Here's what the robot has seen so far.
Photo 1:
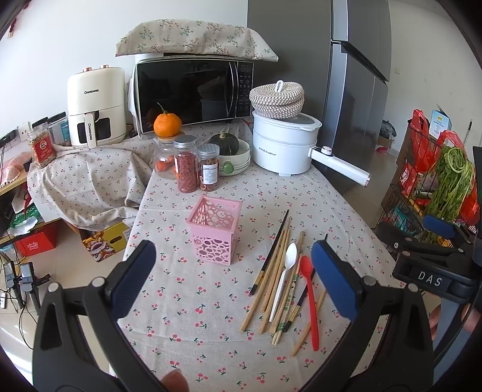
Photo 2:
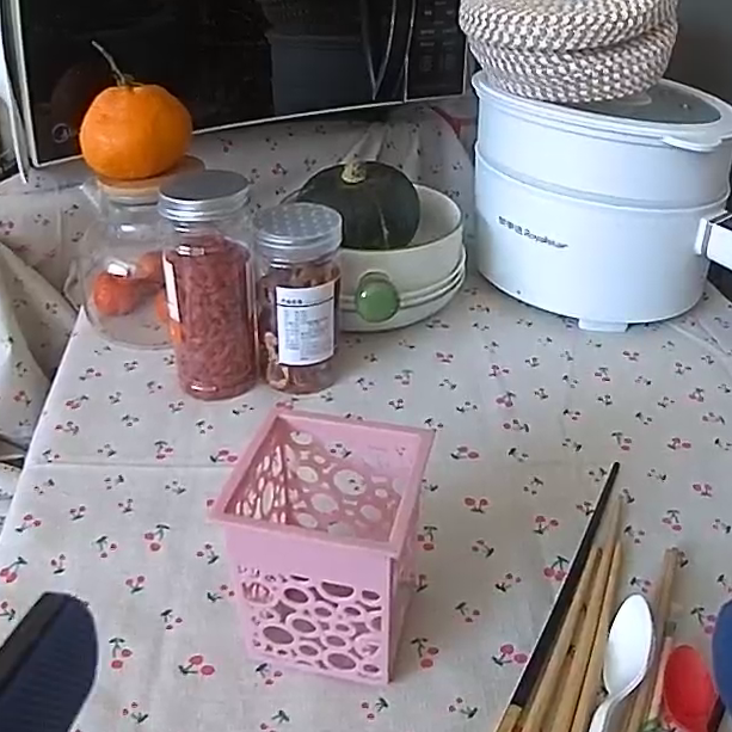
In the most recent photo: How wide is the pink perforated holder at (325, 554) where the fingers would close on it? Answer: The width of the pink perforated holder at (325, 554) is 0.075 m.
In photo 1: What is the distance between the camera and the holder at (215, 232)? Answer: The z-distance from the camera to the holder at (215, 232) is 0.274 m.
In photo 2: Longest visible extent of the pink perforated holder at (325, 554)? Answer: Based on the photo, the length of the pink perforated holder at (325, 554) is estimated at 0.119 m.
